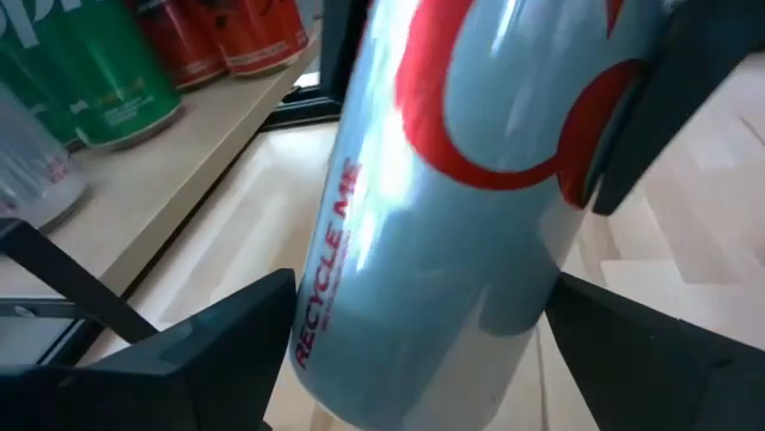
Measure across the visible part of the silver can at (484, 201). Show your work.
True size ≈ 5.4 cm
Edges: (336, 138), (572, 239)
Size in pixels = sqrt((572 - 336)^2 + (239 - 138)^2) = 257 px
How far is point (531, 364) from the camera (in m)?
0.224
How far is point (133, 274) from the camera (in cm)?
15.5
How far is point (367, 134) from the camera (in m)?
0.075
